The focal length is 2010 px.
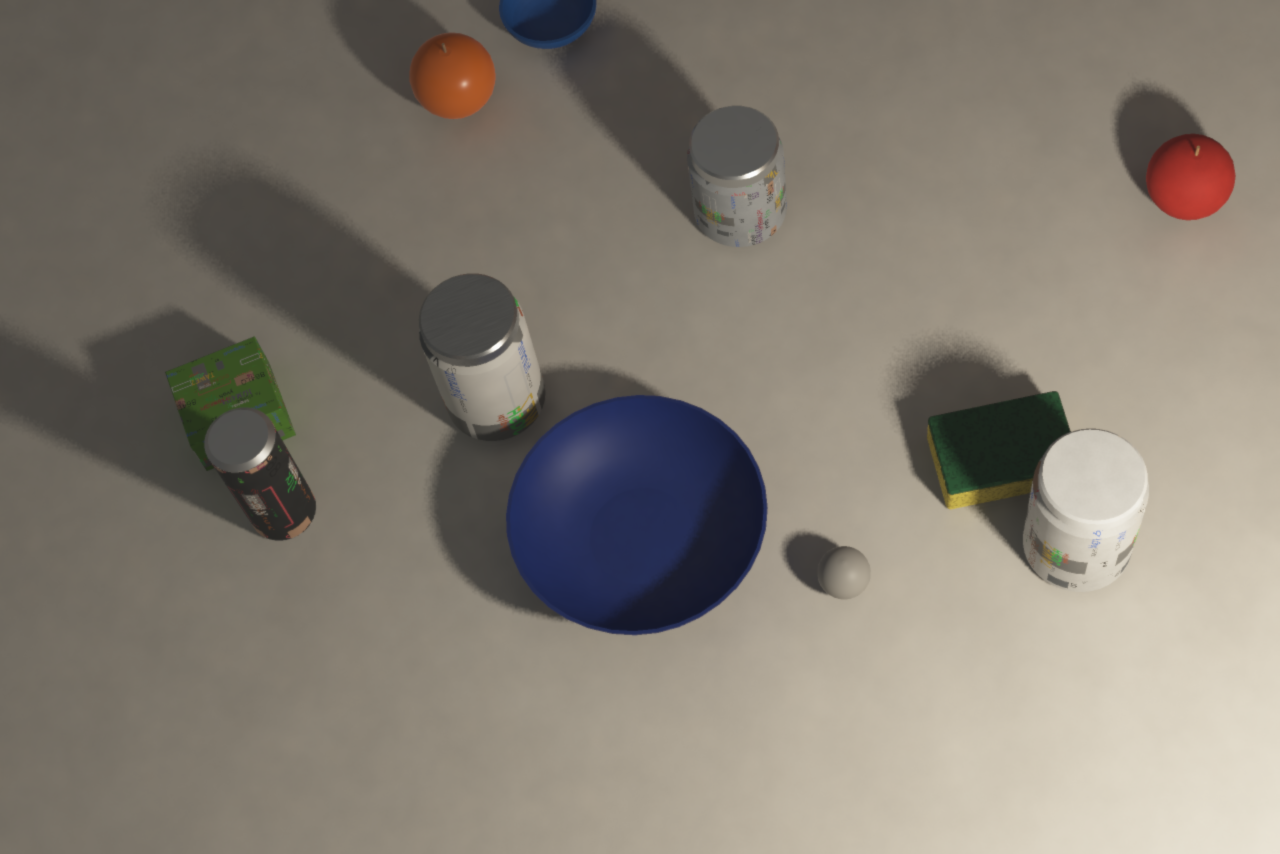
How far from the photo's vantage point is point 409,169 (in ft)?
5.67

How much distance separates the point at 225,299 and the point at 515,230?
25.0cm

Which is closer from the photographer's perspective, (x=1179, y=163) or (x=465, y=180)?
(x=1179, y=163)

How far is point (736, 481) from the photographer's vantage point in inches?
60.47

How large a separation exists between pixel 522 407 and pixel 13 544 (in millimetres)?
424

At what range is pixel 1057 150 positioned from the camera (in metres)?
1.67

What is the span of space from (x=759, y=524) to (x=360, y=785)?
0.35 m

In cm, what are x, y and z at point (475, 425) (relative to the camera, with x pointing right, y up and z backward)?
(-12.9, 0.1, -157.2)

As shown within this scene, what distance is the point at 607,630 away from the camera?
57.69 inches

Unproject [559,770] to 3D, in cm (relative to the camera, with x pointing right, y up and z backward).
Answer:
(-5.9, -25.2, -147.2)

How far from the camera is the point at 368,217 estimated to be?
5.606 ft

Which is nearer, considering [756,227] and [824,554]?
[824,554]

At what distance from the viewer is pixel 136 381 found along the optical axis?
65.26 inches

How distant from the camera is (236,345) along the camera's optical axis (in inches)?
63.35

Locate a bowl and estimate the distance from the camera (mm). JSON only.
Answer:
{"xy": [636, 515], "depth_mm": 1554}

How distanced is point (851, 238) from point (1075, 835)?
521 millimetres

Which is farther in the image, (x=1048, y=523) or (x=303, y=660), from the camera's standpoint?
(x=303, y=660)

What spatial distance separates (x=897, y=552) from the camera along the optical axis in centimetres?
152.3
